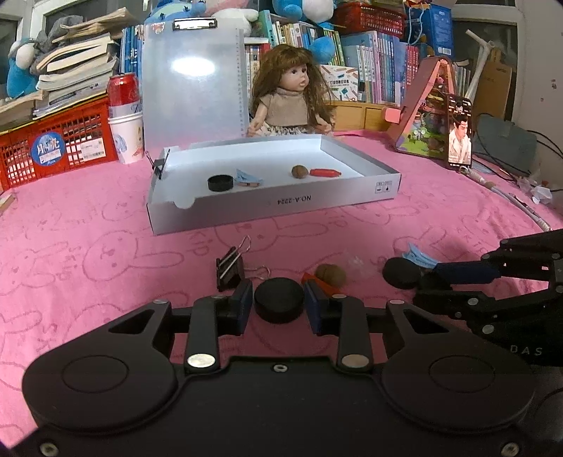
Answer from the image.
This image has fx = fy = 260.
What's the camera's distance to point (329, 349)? That's 145mm.
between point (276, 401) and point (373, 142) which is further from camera Point (373, 142), I'd say.
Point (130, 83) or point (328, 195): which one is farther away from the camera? Point (130, 83), it's more distant.
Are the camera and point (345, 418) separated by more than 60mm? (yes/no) no
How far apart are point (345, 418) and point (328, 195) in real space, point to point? Approximately 259mm.
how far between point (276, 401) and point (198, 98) Around 551mm.
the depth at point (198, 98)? Around 483mm.
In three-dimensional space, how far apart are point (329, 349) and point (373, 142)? Best guess: 581mm.
